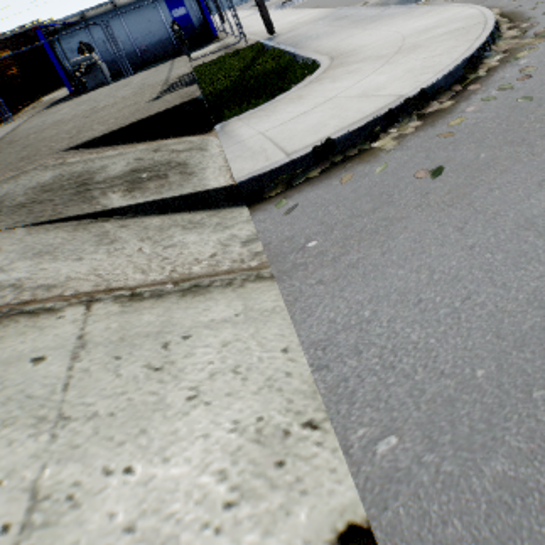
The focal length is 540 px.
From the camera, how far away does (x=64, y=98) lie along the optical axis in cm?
2344

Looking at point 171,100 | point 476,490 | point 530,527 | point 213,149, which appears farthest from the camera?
point 171,100

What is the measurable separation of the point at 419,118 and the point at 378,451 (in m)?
4.15

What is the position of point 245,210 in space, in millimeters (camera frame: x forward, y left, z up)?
(5215, 245, 620)

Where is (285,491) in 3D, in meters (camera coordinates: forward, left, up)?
(2.29, -0.07, -0.85)

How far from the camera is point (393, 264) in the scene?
3452mm

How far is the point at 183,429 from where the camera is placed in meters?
2.67

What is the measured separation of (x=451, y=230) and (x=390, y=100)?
285 centimetres

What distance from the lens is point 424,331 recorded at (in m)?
2.83

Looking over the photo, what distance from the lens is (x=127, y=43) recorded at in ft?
75.8

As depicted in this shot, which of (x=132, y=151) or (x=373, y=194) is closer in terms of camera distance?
(x=373, y=194)

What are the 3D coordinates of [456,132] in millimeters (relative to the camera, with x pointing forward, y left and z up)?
(4849, -1751, 1334)

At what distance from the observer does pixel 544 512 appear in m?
1.87

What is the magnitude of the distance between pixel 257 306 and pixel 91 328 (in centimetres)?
101

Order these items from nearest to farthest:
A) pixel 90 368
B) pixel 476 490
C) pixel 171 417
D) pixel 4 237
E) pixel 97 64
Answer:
1. pixel 476 490
2. pixel 171 417
3. pixel 90 368
4. pixel 4 237
5. pixel 97 64

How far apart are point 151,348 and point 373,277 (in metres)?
1.39

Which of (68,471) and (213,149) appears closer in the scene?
(68,471)

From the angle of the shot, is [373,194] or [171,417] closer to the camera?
[171,417]

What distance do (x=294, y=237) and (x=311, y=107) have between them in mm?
3171

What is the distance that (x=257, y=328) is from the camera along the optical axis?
132 inches

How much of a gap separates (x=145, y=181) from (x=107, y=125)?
3.04 metres

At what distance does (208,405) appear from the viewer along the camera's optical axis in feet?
9.17

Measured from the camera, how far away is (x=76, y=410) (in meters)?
2.87
